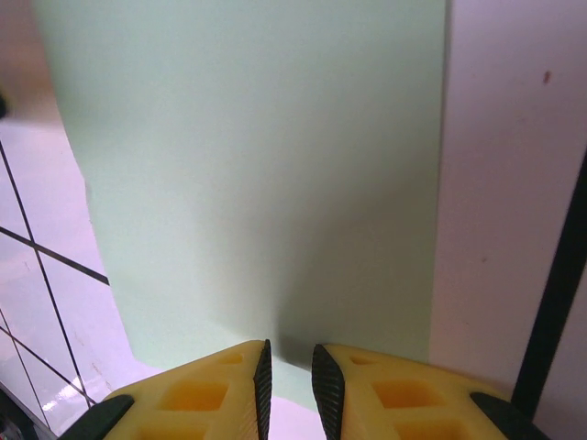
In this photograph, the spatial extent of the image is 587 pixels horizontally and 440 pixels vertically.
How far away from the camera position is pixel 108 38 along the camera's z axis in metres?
0.092

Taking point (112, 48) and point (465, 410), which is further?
point (112, 48)

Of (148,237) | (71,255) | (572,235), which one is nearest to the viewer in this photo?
(572,235)

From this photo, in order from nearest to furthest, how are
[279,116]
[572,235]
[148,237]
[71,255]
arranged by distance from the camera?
[572,235]
[279,116]
[148,237]
[71,255]

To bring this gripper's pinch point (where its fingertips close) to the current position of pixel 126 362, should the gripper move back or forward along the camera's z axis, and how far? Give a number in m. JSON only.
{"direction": "forward", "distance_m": 0.070}

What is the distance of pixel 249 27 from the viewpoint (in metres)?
0.069

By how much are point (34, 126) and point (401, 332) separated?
0.143 meters

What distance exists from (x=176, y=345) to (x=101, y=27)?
0.335 feet

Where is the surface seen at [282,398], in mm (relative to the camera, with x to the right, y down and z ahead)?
(-3, 51, 106)

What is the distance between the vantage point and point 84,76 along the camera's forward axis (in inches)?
4.08

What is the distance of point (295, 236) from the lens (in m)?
0.082

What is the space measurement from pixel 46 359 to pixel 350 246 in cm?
25.0

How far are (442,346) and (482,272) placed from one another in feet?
0.062

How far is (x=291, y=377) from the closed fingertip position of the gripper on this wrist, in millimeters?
11

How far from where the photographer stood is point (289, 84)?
0.069 metres

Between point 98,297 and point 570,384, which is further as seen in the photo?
point 98,297

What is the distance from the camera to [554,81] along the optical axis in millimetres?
48

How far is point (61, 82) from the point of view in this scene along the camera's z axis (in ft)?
0.364

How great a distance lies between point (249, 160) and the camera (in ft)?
0.266

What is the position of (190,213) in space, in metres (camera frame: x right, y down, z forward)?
(-0.028, -0.003, 0.099)

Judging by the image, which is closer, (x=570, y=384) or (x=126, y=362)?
(x=570, y=384)

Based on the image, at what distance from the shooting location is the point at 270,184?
8.0cm

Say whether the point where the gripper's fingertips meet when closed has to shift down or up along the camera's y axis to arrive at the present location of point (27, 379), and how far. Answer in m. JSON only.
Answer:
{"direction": "down", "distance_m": 0.090}

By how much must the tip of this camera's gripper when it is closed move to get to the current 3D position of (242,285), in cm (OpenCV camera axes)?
(-1.6, -1.8, 0.5)

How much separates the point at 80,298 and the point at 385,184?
0.517 ft

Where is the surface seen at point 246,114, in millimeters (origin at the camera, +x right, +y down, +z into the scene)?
(-10, -23, 77)

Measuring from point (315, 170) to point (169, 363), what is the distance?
0.348ft
